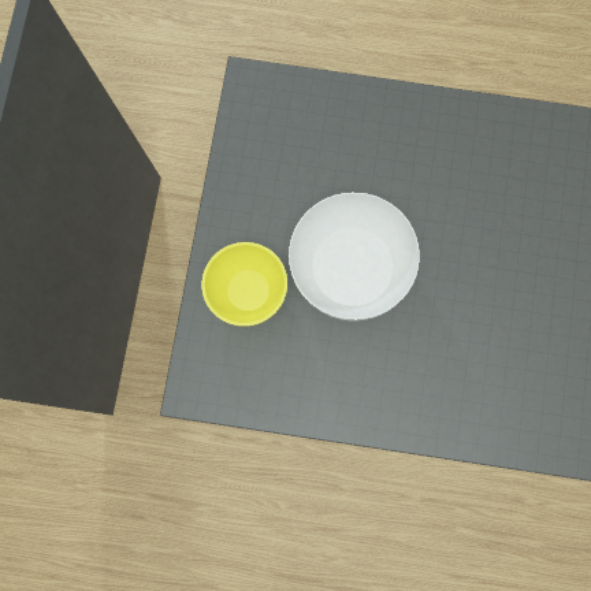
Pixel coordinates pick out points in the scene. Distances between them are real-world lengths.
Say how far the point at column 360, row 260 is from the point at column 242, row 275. roughly 177 millimeters
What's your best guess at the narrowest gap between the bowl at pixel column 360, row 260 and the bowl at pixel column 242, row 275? roughly 9 millimeters
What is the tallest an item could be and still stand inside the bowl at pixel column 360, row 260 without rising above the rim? roughly 69 millimeters
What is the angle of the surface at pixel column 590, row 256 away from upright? roughly 90°
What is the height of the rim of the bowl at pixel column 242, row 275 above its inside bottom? roughly 48 millimeters
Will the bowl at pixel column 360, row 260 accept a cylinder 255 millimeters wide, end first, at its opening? no
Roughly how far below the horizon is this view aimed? roughly 78°
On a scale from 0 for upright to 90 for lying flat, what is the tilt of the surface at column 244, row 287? roughly 90°
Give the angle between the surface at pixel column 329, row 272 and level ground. roughly 0°
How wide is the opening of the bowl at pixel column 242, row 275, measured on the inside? roughly 113 millimeters
